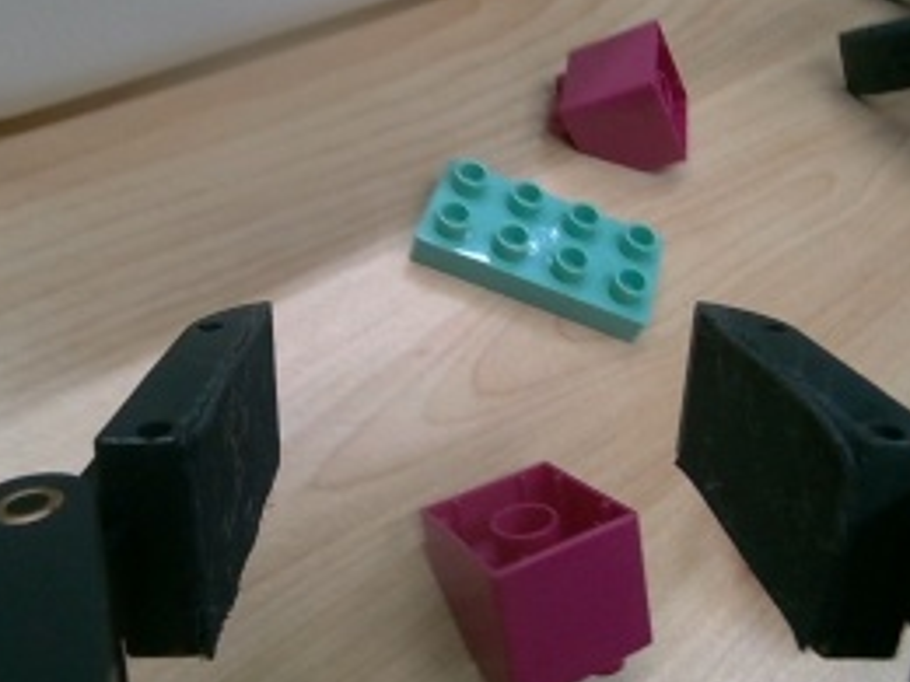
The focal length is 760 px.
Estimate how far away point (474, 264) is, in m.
0.197
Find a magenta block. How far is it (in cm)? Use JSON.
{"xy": [533, 536], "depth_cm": 14.2}
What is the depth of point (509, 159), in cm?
23.0
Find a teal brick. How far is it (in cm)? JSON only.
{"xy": [533, 243], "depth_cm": 20.0}
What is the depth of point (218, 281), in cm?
18.9
